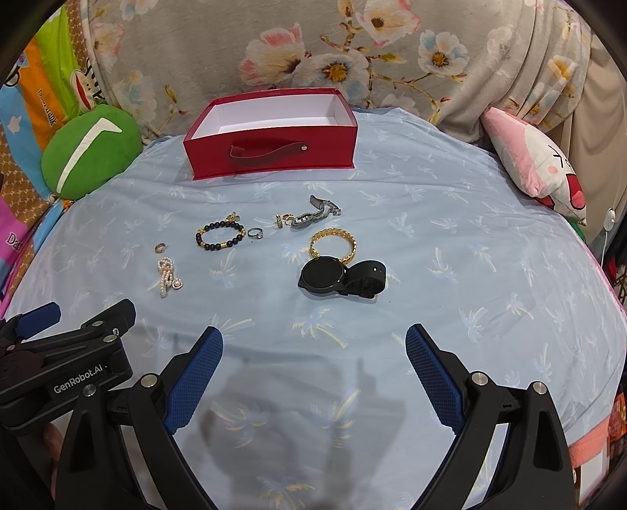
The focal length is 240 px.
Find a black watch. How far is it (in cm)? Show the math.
Pixel: (323, 275)
Edges: (301, 273), (385, 280)
Apparent span = sqrt((385 - 301)**2 + (280 - 273)**2) = 84 px
Real span ~ 8.7 cm
Distance from the camera = focal length * real span / apparent span = 240 * 8.7 / 84 = 24.9 cm
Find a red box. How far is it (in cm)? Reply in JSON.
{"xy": [284, 128], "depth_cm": 37.0}
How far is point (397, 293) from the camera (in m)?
0.255
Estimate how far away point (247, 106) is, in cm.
52.3
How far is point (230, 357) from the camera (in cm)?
20.4
